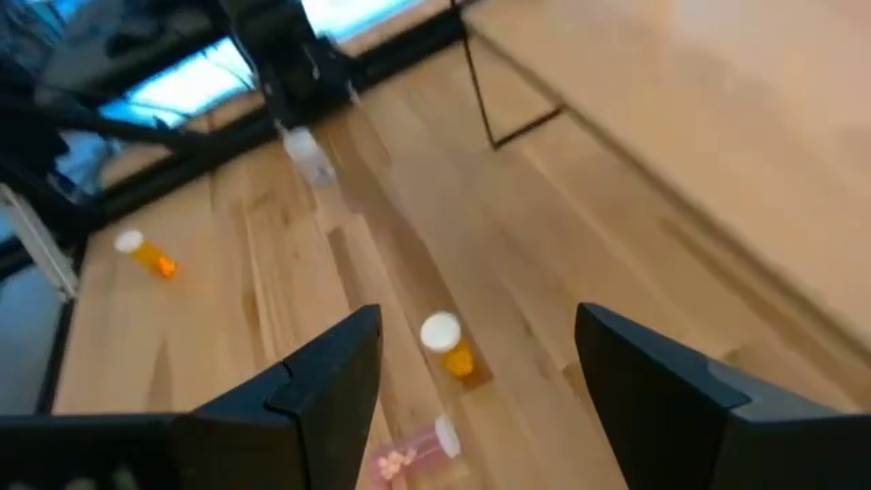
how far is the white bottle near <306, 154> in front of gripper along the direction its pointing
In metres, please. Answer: 0.393 m
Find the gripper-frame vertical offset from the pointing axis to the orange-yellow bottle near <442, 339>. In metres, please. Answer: 0.103 m down
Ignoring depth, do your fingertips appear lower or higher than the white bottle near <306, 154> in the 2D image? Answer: Lower
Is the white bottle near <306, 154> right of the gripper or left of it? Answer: Left
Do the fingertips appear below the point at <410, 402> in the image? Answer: Nope
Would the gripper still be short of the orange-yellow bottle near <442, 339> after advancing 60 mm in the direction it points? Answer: Yep
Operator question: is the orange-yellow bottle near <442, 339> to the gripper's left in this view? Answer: Yep
